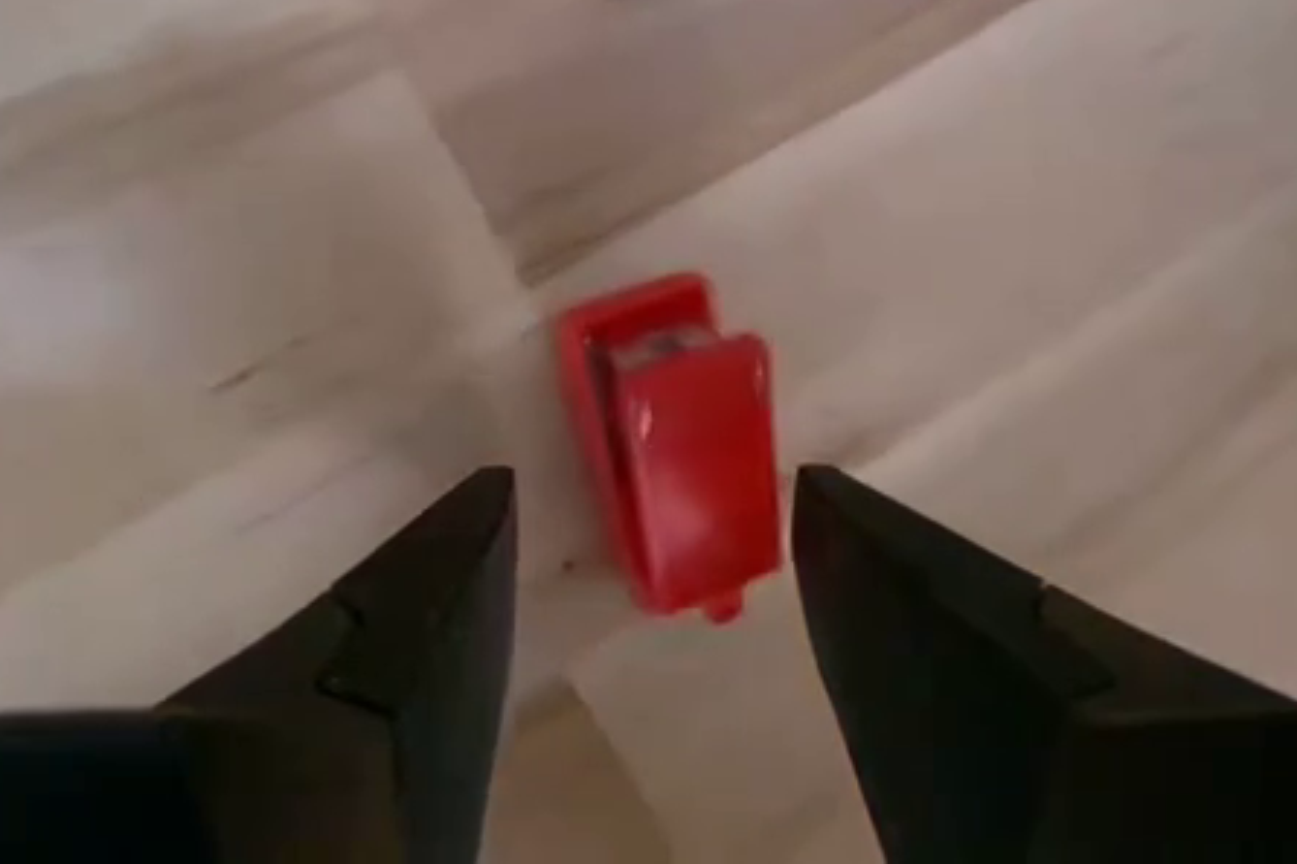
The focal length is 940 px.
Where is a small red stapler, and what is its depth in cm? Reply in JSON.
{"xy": [676, 458], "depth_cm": 10.4}
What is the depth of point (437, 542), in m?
0.084
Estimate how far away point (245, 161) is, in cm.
10.4
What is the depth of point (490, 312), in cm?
11.4
